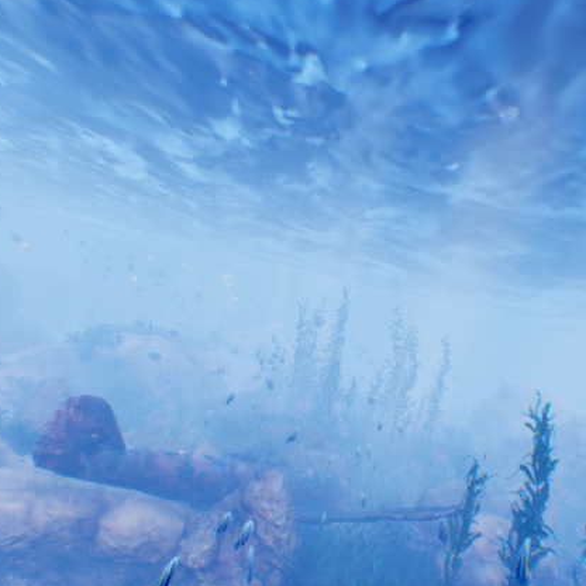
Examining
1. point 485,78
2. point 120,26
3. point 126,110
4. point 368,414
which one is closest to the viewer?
point 485,78

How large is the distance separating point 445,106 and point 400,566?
1250 centimetres

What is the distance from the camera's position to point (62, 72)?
16.5 metres

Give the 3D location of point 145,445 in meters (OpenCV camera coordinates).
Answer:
(-5.85, 6.26, 18.35)

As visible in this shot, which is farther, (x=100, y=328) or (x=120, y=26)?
(x=100, y=328)

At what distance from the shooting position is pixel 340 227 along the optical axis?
2856 cm

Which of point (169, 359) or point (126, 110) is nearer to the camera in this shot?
point (126, 110)

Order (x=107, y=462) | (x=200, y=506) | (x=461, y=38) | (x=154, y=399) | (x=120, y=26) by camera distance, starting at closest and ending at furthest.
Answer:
(x=461, y=38), (x=107, y=462), (x=120, y=26), (x=200, y=506), (x=154, y=399)

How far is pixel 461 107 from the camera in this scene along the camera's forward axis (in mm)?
11838

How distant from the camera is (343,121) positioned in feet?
47.4

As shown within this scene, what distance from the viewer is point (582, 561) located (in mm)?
6558

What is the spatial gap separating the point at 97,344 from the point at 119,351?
3.92 ft

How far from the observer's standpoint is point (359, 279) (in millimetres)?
52116

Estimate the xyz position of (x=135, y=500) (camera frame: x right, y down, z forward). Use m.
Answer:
(-4.06, 5.50, 11.78)

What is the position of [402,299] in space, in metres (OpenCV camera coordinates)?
(15.82, 1.14, 63.20)

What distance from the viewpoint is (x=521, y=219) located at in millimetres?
18667

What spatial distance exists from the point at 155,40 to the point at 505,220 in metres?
14.7

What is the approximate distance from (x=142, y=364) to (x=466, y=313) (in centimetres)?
4804

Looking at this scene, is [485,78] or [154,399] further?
[154,399]

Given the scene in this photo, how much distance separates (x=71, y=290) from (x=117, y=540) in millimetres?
46138

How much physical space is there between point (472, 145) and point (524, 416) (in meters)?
25.0

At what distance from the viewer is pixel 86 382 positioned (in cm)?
2478

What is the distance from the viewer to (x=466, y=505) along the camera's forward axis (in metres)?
9.02
